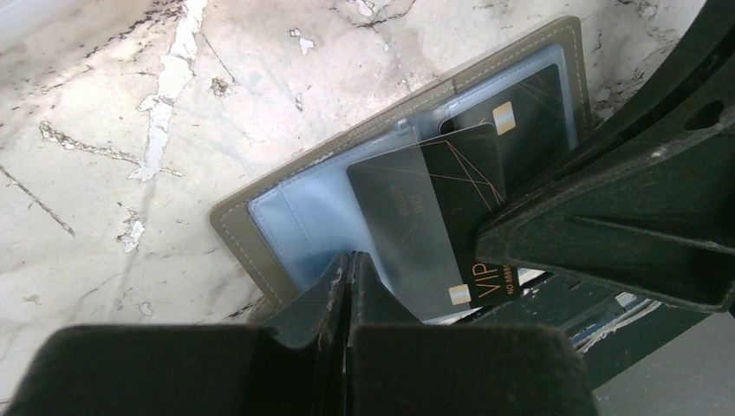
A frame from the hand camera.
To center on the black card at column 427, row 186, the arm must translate right.
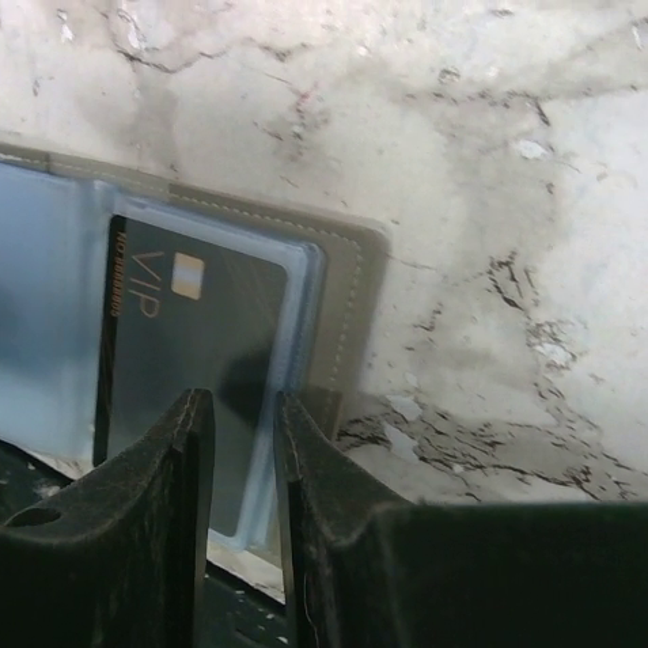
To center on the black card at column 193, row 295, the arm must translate left.
